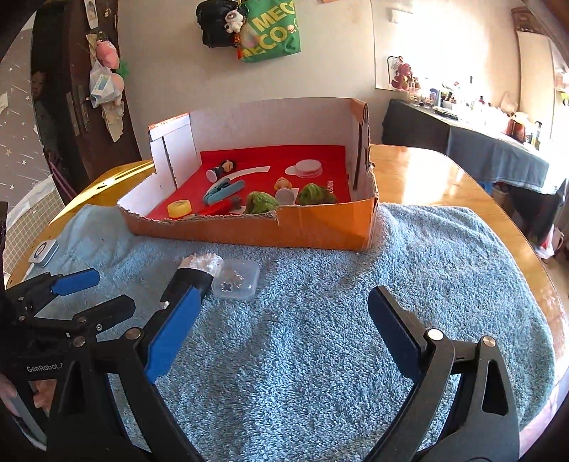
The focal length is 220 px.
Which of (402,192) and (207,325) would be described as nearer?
(207,325)

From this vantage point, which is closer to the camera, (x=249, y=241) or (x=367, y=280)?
(x=367, y=280)

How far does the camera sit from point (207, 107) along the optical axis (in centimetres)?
119.9

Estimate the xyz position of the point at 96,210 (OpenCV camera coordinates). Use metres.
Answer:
(-0.355, -0.030, 0.305)

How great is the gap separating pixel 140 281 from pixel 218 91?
1.329m

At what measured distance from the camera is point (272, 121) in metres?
0.318

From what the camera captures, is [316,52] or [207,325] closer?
[207,325]

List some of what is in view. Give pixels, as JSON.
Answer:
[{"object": "cluttered side table", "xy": [498, 149]}]

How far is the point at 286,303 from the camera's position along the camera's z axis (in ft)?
0.500

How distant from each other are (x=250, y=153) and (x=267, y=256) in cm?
22.2

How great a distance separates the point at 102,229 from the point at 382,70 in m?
1.421

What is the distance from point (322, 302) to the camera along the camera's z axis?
149 mm

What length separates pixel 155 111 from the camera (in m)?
1.217

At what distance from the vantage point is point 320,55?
0.937 metres

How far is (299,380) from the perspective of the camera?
106 mm

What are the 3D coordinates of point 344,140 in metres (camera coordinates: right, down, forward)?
(0.095, -0.132, 0.310)

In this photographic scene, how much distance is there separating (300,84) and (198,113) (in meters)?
0.998

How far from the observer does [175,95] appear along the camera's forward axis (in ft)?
3.745
